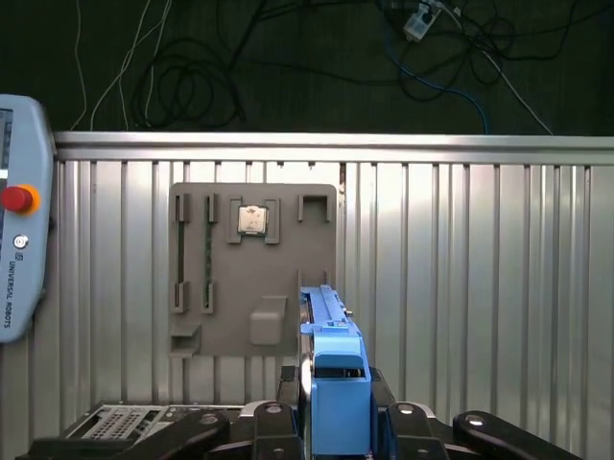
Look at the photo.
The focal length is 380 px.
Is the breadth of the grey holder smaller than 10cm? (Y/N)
N

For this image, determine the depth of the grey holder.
47.5cm

